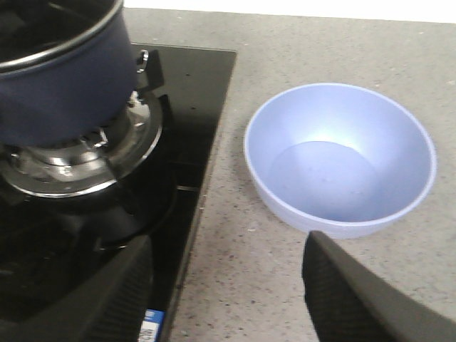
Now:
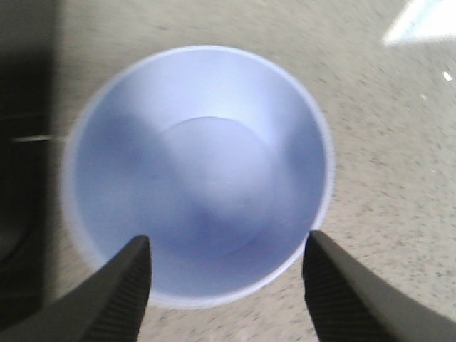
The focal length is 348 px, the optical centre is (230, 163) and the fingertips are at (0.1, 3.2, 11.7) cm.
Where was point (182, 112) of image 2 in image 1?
[309, 134]
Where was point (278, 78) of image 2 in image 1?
[397, 111]
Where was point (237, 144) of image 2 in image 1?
[349, 163]
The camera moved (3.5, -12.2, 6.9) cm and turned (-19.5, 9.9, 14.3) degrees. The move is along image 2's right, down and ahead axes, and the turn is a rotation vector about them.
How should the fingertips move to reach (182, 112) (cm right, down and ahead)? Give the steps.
Same point in image 1: (309, 134)
Lens distortion: small
Without the rotation = (309, 134) rotated by (19.5, -9.9, -14.3) degrees = (226, -4)
Disparity in y = -4 - 112 = -116 px
Pixels from centre = -4 - 163 = -167 px
Depth = (focal length * move down - pixels from centre * move ahead) / disparity = (348 * (-12.2) - (-167) * 6.9) / (-116) = (-4245.6 - (-1152.3)) / (-116) = -3093.3 / (-116) = 26.7 cm
Right of the camera = (x - centre x) * depth / focal length = (182 - 230) * 26.7 / 348 = -3.7 cm
Down from the camera = (y - centre y) * depth / focal length = (112 - 163) * 26.7 / 348 = -3.9 cm
Offset = (right, down, depth) - fingertips = (-3.7, -3.9, 26.7) - (0.1, 3.2, 11.7) = (-3.8, -7.1, 15.0) cm
Is that point where the fingertips would close? no
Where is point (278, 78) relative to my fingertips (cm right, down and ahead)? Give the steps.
Same point in image 1: (397, 111)
Lens distortion: small
Without the rotation = (397, 111) rotated by (19.5, -9.9, -14.3) degrees = (311, -50)
Disparity in y = -50 - 78 = -128 px
Pixels from centre = -50 - 163 = -213 px
Depth = (focal length * move down - pixels from centre * move ahead) / disparity = (348 * (-12.2) - (-213) * 6.9) / (-128) = (-4245.6 - (-1469.7)) / (-128) = -2775.9 / (-128) = 21.7 cm
Right of the camera = (x - centre x) * depth / focal length = (278 - 230) * 21.7 / 348 = 3.0 cm
Down from the camera = (y - centre y) * depth / focal length = (78 - 163) * 21.7 / 348 = -5.3 cm
Offset = (right, down, depth) - fingertips = (3.0, -5.3, 21.7) - (0.1, 3.2, 11.7) = (2.9, -8.5, 10.0) cm
Is that point where the fingertips would close? no
